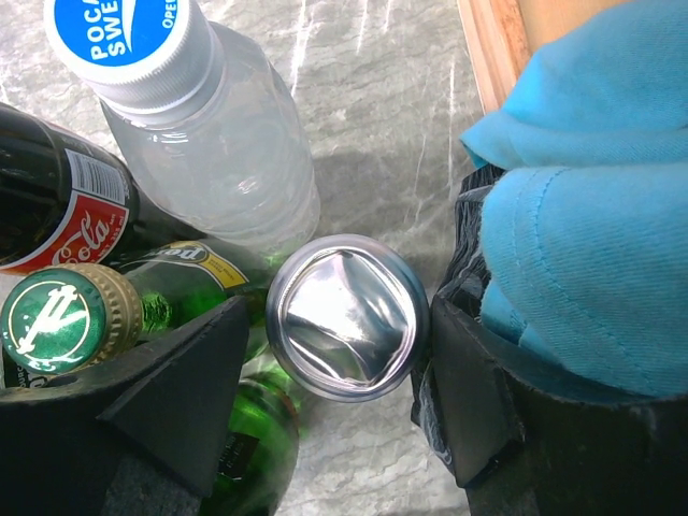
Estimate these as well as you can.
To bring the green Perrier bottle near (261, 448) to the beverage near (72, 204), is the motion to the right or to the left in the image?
Left.
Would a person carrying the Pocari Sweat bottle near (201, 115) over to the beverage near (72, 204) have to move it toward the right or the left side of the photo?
Left.
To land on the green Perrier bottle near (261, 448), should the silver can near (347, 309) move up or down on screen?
Down.
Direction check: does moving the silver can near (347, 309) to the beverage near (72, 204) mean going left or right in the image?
Left.
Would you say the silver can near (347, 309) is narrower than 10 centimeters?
Yes.
